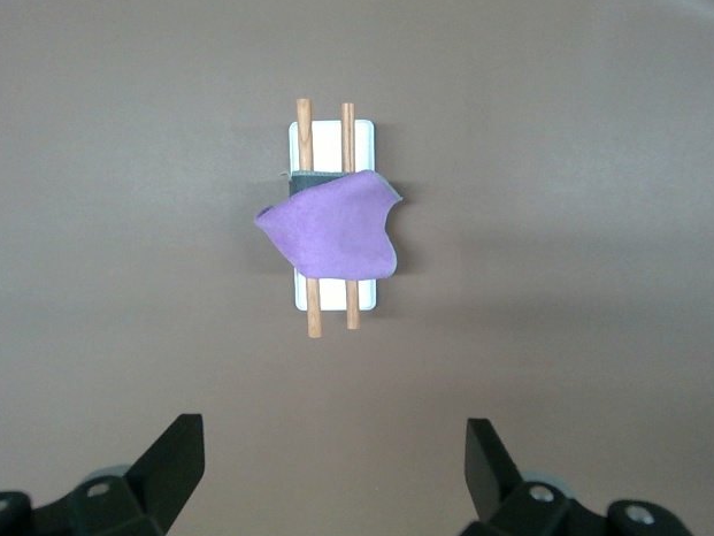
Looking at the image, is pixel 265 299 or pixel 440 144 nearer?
pixel 440 144

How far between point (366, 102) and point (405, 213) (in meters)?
0.146

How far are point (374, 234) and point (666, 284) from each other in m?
0.400

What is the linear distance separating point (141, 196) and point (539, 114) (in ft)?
1.702

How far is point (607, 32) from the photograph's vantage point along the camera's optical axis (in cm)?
53.5

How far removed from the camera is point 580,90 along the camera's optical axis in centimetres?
54.5

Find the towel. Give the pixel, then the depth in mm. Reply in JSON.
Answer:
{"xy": [332, 228], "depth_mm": 448}

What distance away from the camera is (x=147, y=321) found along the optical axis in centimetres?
60.8

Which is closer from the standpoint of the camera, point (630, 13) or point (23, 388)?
point (630, 13)

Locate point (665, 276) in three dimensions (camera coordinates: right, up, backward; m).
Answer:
(0.403, -0.011, -0.571)

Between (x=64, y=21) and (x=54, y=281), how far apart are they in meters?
0.330

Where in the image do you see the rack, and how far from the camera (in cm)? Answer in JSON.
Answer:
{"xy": [328, 139], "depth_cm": 55.9}

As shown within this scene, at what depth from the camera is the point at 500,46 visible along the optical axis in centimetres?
54.2

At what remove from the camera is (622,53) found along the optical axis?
1.761 feet

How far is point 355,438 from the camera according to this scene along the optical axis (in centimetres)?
61.9

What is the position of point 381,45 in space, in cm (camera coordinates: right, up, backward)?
(3.0, 27.4, -54.8)

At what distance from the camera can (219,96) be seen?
564 millimetres

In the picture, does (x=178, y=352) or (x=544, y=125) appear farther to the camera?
(x=178, y=352)

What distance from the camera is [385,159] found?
56.7 centimetres
